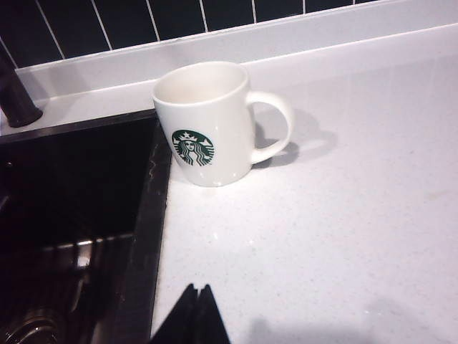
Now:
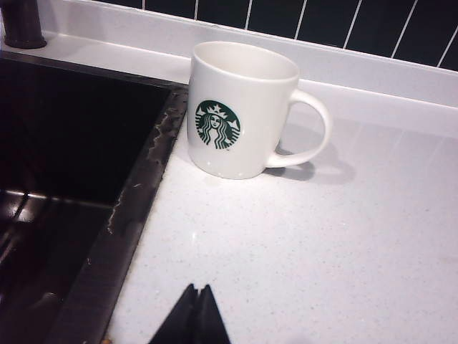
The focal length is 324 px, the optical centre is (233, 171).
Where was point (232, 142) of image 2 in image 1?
[210, 157]
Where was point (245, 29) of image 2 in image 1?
[206, 31]
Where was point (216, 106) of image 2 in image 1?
[185, 133]
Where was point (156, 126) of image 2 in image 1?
[150, 158]
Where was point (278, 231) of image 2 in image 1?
[273, 220]
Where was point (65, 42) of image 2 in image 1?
[57, 105]
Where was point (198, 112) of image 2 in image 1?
[174, 142]
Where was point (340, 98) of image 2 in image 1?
[315, 62]
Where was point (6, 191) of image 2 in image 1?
[59, 247]
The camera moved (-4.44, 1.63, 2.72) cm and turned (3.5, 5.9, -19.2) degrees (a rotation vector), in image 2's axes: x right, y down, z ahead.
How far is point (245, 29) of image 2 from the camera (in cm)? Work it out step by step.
Same point in image 1: (206, 31)
Lens distortion: small
Without the rotation = (206, 31) rotated by (-3.5, -5.9, 19.2) degrees = (217, 46)
Disparity in x = 217 - 245 = -28 px
Pixels from centre = 217 - 233 = -16 px
Depth = (focal length * move right - pixels from centre * move ahead) / disparity = (324 * (-4.44) - (-16) * 2.72) / (-28) = (-1438.56 - (-43.52)) / (-28) = -1395.04 / (-28) = 49.8 cm
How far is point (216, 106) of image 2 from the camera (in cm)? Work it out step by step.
Same point in image 1: (185, 133)
Lens distortion: small
Without the rotation = (185, 133) rotated by (-3.5, -5.9, 19.2) degrees = (164, 133)
Disparity in x = 164 - 216 = -52 px
Pixels from centre = 164 - 233 = -69 px
Depth = (focal length * move right - pixels from centre * move ahead) / disparity = (324 * (-4.44) - (-69) * 2.72) / (-52) = (-1438.56 - (-187.68)) / (-52) = -1250.88 / (-52) = 24.1 cm
